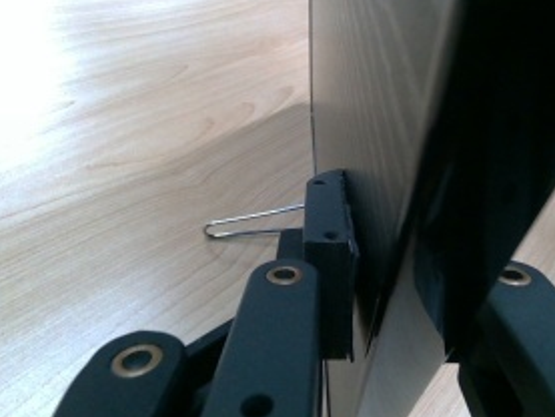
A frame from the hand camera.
Which is farther away in this picture, the point at [537, 177] or the point at [9, 39]? point at [9, 39]
Estimate how far from the lens the point at [273, 215] is. Measure in millimeters. Leave out the unit. 299
Tell me the distance from the viewpoint to the point at [225, 245]. Measure in millimeters. Leave out the unit. 276
Q: distance between the point at [9, 39] and the point at [383, 291] (millimeters)? Leave out the unit. 374
How far off is the point at [211, 265] from whoever took this picture (millimeters)? Leave out the unit. 266
i need the depth for the point at [523, 391]
Measure in millimeters. Leave out the unit. 55
